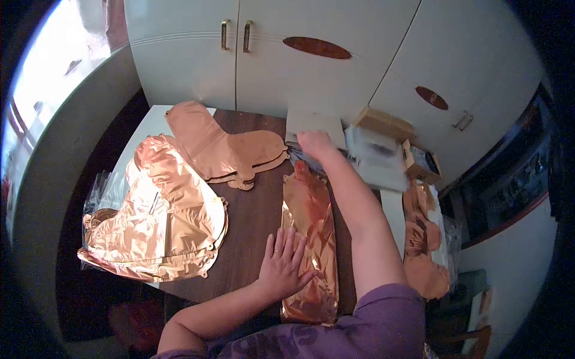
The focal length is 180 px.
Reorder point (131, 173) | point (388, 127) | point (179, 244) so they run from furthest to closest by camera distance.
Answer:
point (388, 127) > point (131, 173) > point (179, 244)

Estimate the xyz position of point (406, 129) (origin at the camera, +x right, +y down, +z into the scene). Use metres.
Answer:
(0.457, -0.165, 0.554)

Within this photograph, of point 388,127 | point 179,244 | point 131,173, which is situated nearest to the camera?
point 179,244

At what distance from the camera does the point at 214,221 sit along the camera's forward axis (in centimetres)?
38.1

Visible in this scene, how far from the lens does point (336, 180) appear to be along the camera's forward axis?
1.199 feet

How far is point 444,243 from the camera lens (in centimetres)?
45.1

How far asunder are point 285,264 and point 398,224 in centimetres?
37.0

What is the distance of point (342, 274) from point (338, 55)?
22.69 inches

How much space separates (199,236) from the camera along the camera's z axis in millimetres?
360

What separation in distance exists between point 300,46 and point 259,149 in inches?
12.37

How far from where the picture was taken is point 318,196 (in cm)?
46.7

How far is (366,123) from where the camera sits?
56.1 cm

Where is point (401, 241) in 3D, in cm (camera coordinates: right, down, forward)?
(35.3, 20.1, 43.9)

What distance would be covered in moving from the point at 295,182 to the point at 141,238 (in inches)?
16.33

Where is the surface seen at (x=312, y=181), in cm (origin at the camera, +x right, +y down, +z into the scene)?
(7.8, 2.1, 48.6)

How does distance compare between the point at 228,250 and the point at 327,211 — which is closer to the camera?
the point at 228,250

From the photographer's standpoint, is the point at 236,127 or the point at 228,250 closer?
the point at 228,250

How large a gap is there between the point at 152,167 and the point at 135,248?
227mm

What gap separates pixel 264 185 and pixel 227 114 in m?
0.29

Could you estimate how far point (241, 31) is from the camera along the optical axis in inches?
14.65

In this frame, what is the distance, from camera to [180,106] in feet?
1.79

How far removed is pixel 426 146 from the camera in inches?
22.56

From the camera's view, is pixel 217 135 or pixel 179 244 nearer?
pixel 179 244
